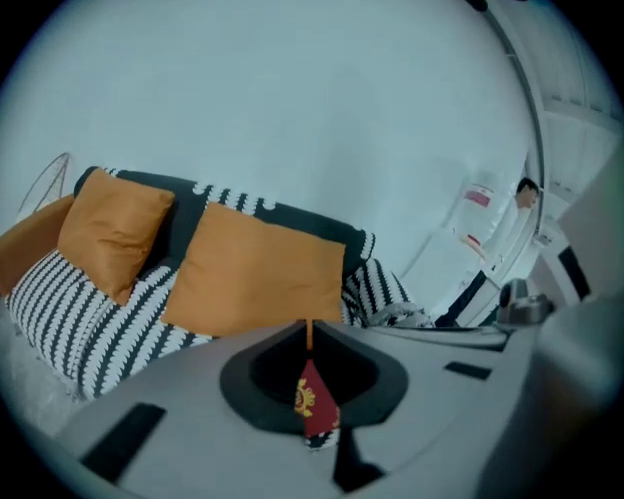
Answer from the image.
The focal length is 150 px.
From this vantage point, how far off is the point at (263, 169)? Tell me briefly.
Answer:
Approximately 49 cm.
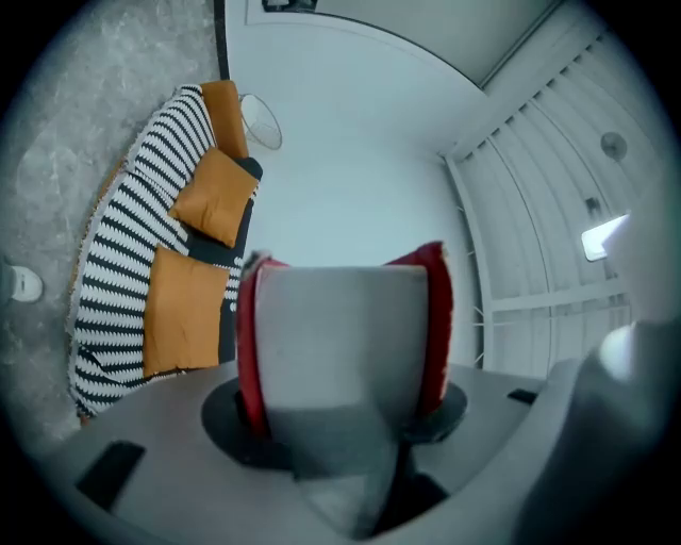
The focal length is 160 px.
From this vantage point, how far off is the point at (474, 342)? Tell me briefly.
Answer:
Approximately 124 cm.
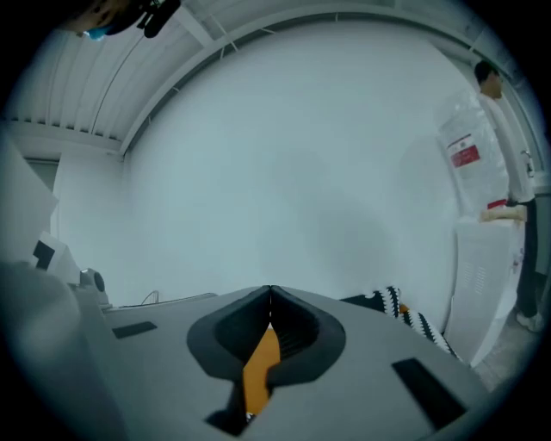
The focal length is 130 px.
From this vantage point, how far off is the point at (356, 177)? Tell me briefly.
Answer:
Approximately 46 cm.
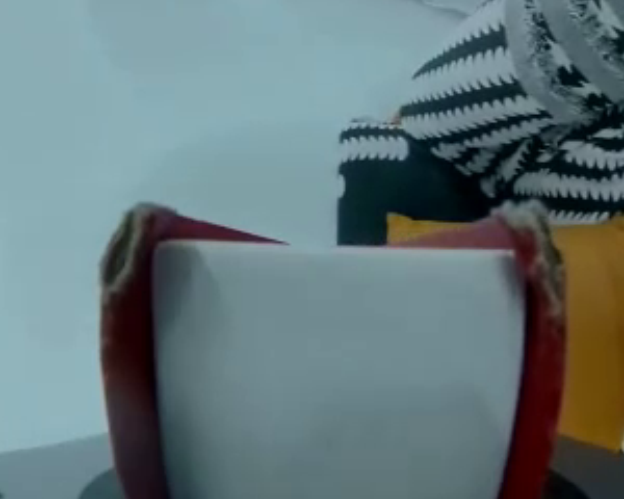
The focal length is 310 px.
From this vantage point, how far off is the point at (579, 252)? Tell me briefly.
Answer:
Approximately 27 cm.
